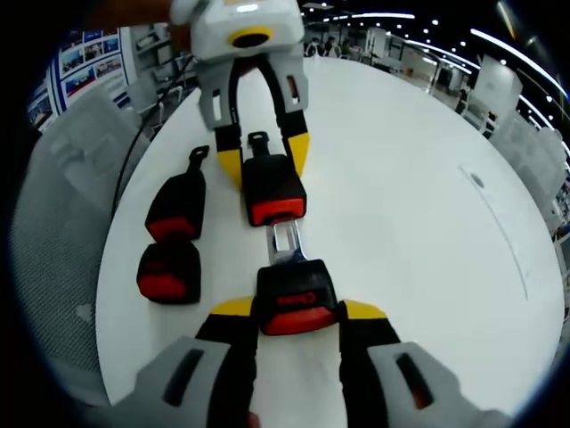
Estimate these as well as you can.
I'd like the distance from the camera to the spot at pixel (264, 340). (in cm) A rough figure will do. 11 centimetres.
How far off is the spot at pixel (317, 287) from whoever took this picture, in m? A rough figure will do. 0.11 metres.
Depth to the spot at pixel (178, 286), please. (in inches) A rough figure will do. 4 inches.
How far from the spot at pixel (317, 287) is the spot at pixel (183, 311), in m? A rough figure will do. 0.11 metres.
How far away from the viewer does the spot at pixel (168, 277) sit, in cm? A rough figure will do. 10 centimetres.
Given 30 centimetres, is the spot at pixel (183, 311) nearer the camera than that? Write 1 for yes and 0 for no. 1
